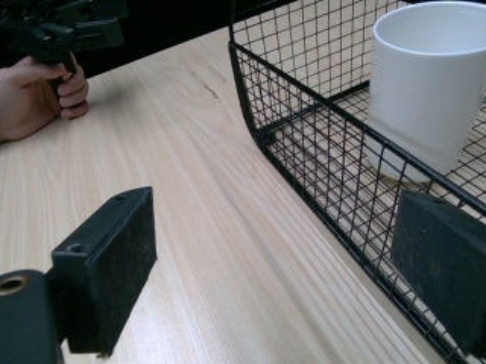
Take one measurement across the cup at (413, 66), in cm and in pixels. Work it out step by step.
Actual size ≈ 6.8 cm
Endpoints: (373, 49), (483, 97)
Size in the image = √((483 - 373)² + (97 - 49)²) = 120 px
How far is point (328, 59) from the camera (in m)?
0.411
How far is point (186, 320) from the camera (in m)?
0.213
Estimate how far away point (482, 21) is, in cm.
20.0
